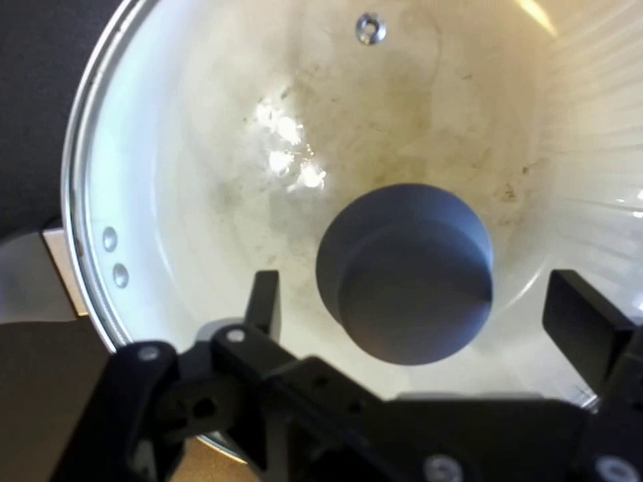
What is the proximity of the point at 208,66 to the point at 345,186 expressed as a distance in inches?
3.61

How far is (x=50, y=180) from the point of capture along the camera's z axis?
0.265 m

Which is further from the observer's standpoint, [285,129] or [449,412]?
[285,129]

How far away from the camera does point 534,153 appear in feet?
0.853

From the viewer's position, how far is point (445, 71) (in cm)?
24.8

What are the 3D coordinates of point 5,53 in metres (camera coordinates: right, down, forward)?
(-0.155, -0.092, 0.241)

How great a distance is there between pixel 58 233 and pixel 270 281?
0.131 m

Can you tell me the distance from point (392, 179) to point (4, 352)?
10.21 inches

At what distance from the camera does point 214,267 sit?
10.57 inches

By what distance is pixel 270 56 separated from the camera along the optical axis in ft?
0.797

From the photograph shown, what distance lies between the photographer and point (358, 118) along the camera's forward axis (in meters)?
0.256

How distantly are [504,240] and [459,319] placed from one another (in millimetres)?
119

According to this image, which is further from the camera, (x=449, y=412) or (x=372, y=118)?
(x=372, y=118)

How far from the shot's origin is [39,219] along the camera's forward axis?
27.4 cm

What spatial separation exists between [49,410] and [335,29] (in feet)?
0.966

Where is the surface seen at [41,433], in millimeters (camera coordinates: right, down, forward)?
(-187, 129, 330)

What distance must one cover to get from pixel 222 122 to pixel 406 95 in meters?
0.095

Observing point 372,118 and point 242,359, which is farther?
point 372,118

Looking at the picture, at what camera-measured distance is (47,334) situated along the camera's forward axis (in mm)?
300

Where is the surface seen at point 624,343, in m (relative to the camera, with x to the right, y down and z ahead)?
(0.076, 0.026, 0.123)

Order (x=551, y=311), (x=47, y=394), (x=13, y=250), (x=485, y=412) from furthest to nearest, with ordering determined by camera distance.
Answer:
(x=47, y=394)
(x=13, y=250)
(x=551, y=311)
(x=485, y=412)

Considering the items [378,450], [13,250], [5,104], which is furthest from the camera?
[5,104]

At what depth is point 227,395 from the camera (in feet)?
0.374
